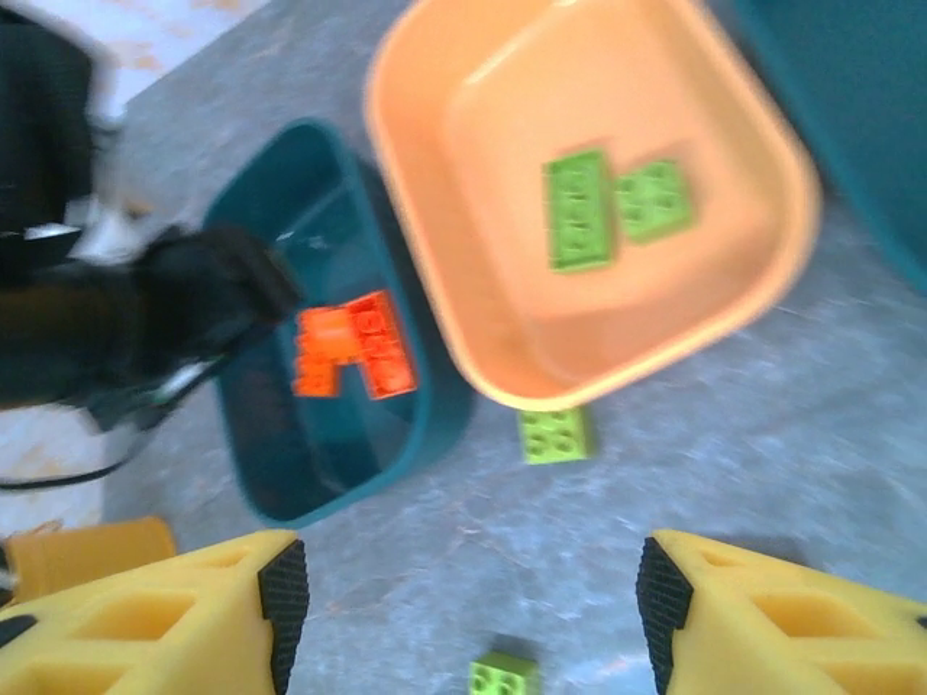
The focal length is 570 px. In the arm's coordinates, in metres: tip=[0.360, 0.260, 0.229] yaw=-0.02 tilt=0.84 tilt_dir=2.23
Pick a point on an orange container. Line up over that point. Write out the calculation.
Orange container: at (532, 83)
Spot straight below the gripper: (726, 477)
Error right in the picture: about -0.092 m
Error up in the picture: about 0.232 m
Picture right, in the arm's axes = (cos(yaw), sin(yaw)) = (cos(-0.02), sin(-0.02)) = (1.000, -0.020)
Picture up, in the arm's axes = (-sin(yaw), cos(yaw)) = (0.020, 1.000)
Move = error right * picture right + error up * picture up = -0.092 * (1.000, -0.020) + 0.232 * (0.020, 1.000) = (-0.087, 0.234) m
New position = tip + move = (0.360, 0.260) + (-0.087, 0.234) = (0.273, 0.494) m
Distance to move = sqrt((-0.087)^2 + 0.234^2) = 0.250 m
Lined up already (within 0.02 m)? 0.250 >= 0.02, so no
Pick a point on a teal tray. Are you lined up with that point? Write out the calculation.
Teal tray: at (310, 455)
Spot straight below the gripper: (726, 477)
Error right in the picture: about -0.270 m
Error up in the picture: about 0.006 m
Picture right, in the arm's axes = (cos(yaw), sin(yaw)) = (cos(-0.02), sin(-0.02)) = (1.000, -0.020)
Picture up, in the arm's axes = (-sin(yaw), cos(yaw)) = (0.020, 1.000)
Move = error right * picture right + error up * picture up = -0.270 * (1.000, -0.020) + 0.006 * (0.020, 1.000) = (-0.270, 0.011) m
New position = tip + move = (0.360, 0.260) + (-0.270, 0.011) = (0.090, 0.271) m
Distance to move = sqrt((-0.270)^2 + 0.011^2) = 0.270 m
Lined up (within 0.02 m)? 0.270 >= 0.02, so no
